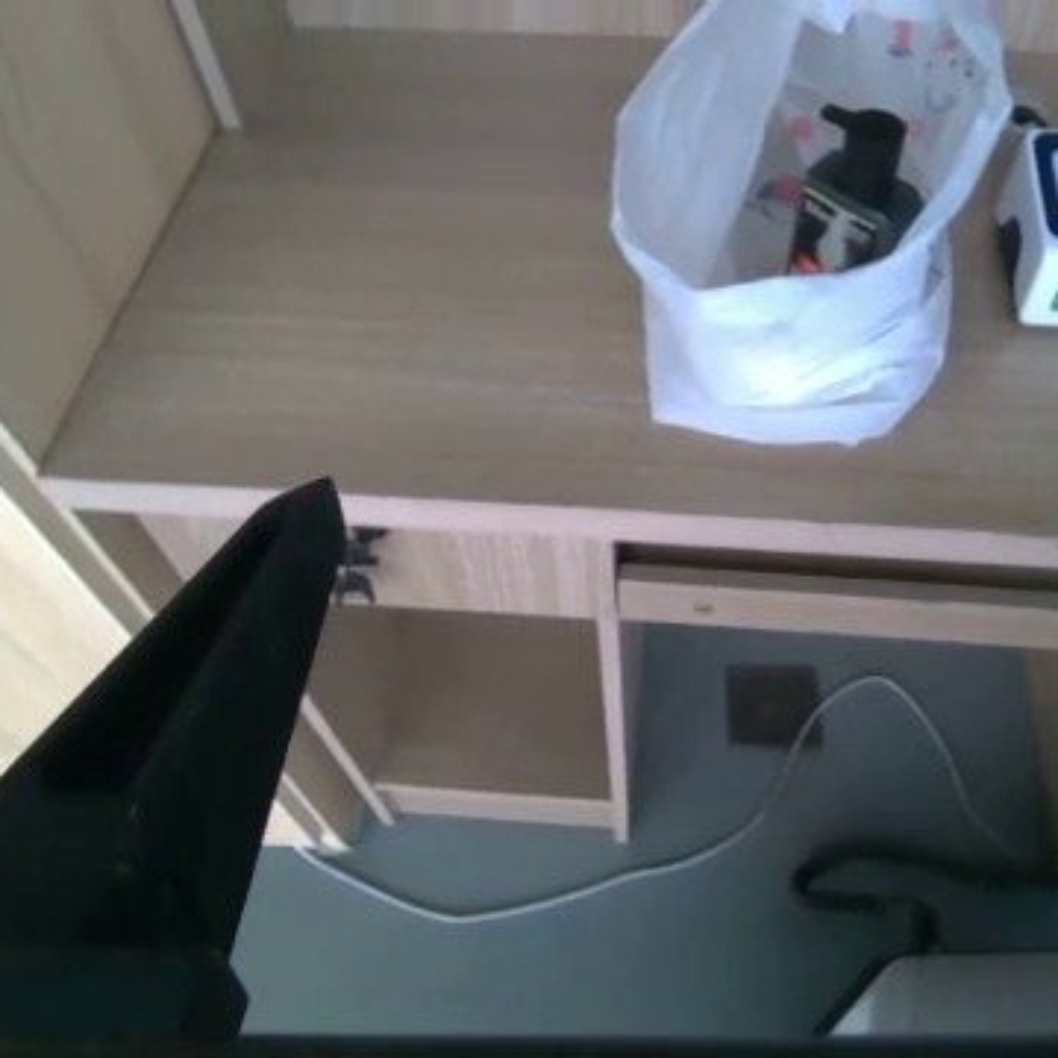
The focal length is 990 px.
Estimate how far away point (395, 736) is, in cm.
105.0
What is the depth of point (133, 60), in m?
0.59
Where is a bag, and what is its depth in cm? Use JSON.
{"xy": [794, 357], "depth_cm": 46.7}
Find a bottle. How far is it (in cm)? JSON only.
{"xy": [862, 204], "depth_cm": 49.7}
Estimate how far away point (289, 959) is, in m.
1.03
